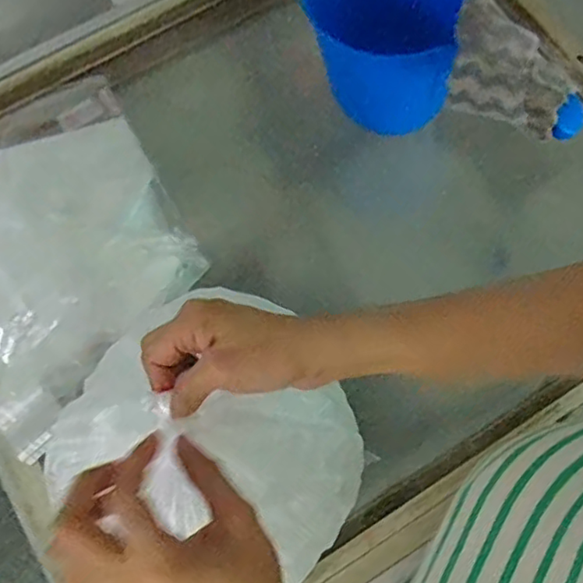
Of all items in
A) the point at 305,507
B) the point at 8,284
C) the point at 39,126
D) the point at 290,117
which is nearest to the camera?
the point at 305,507

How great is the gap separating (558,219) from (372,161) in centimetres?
26.8

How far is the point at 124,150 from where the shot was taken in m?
0.643

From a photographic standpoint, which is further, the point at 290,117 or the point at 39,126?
the point at 290,117

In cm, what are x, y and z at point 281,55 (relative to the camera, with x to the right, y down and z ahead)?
(-0.6, -29.3, 80.7)

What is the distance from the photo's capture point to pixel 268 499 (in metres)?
0.388

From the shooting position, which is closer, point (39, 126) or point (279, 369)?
point (279, 369)

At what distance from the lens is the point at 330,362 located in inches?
13.34

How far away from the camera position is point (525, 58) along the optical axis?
0.455 metres

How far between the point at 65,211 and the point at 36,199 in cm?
4.1

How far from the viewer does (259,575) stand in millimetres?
306

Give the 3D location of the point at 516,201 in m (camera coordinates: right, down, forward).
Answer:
(0.304, -0.119, 0.786)

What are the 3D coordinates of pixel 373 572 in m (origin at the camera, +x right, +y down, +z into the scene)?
(0.068, 0.235, 0.465)

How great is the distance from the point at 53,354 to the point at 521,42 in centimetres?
45.0

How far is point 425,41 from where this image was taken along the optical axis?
20.28 inches

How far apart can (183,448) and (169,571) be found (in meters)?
0.066

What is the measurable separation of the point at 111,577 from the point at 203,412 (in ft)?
0.361

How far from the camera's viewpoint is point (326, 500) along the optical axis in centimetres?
40.6

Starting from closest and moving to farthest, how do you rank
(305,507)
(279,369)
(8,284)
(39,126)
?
(279,369), (305,507), (8,284), (39,126)

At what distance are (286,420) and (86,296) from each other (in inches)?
9.48

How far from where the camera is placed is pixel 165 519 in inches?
11.85

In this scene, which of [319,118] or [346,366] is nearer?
[346,366]

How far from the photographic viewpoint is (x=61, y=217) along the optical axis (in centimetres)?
56.4
